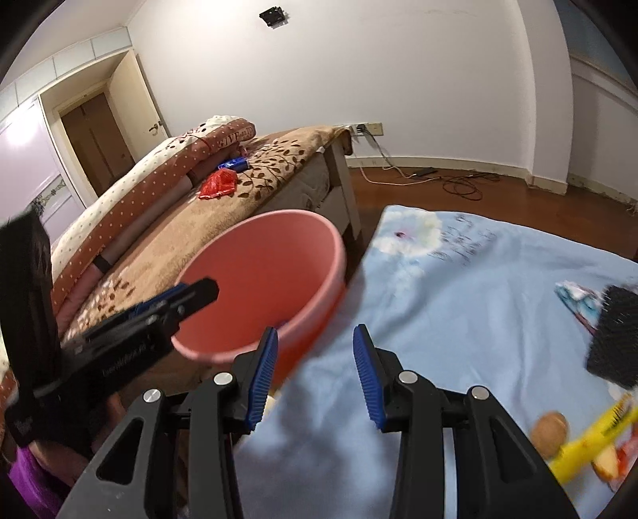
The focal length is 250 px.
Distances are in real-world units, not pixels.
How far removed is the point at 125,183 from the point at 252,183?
1.085ft

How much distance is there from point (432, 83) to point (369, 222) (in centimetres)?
94.9

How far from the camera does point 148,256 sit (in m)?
0.41

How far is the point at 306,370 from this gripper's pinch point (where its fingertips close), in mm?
73

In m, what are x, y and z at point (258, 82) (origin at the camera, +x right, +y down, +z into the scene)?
(-0.431, -1.378, 1.372)

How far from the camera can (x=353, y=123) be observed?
1403 millimetres

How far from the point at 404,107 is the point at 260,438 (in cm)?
162.1

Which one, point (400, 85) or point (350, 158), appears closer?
point (400, 85)

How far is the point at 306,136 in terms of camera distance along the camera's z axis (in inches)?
27.69

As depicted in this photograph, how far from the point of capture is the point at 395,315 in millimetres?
206

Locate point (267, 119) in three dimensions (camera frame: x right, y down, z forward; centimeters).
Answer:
(-37.9, -116.2, 160.6)

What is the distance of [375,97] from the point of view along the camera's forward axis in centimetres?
120.5

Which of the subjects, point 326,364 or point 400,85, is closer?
point 326,364

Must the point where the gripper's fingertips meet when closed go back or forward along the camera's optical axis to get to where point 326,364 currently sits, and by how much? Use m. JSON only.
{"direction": "forward", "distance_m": 0.059}

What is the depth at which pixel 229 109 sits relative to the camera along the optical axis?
5.360ft

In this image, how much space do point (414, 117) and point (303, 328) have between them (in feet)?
5.01

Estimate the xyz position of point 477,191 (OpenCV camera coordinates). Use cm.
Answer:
(88.6, -44.1, 109.3)

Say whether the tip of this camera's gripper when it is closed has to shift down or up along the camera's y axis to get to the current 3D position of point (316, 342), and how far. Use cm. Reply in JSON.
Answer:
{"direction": "down", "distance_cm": 2.4}

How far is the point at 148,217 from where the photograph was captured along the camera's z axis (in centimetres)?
50.5

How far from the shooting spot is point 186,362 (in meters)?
0.39

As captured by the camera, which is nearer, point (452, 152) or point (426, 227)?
point (426, 227)

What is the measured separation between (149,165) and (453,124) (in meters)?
1.52

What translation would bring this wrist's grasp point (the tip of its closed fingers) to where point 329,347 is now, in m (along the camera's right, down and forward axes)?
(0.009, 0.027, 0.070)

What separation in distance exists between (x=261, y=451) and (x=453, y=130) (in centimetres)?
164.0

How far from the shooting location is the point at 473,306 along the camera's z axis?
0.19 m

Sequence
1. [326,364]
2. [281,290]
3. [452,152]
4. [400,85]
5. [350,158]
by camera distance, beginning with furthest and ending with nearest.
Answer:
[350,158] > [452,152] > [400,85] > [281,290] > [326,364]

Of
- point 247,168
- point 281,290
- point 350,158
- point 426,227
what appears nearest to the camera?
point 426,227
